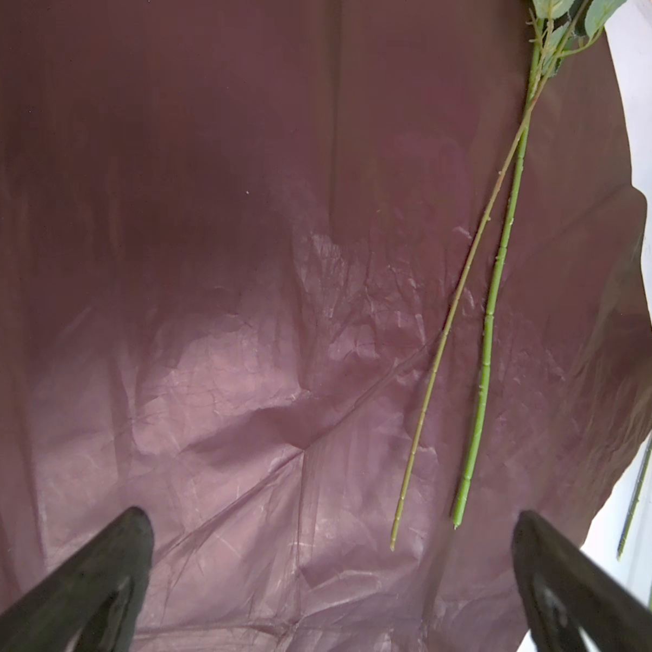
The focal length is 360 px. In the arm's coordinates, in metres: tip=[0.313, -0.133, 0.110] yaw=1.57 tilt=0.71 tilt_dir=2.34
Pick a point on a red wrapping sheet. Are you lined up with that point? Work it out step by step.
Red wrapping sheet: pixel (147, 209)
Spot straight below the gripper: (224, 437)
Error right in the picture ≈ -0.034 m
Error up in the picture ≈ 0.098 m
Picture right, in the arm's axes = (cos(yaw), sin(yaw)) = (cos(1.57), sin(1.57)) = (0.001, 1.000)
Picture up, in the arm's axes = (-sin(yaw), cos(yaw)) = (-1.000, 0.001)
Move = error right * picture right + error up * picture up = -0.034 * (0.001, 1.000) + 0.098 * (-1.000, 0.001) = (-0.098, -0.034) m
New position = tip + move = (0.313, -0.133) + (-0.098, -0.034) = (0.215, -0.167) m
Length of the move = sqrt((-0.098)^2 + (-0.034)^2) = 0.104 m
Lined up (within 0.02 m)? 0.104 >= 0.02, so no
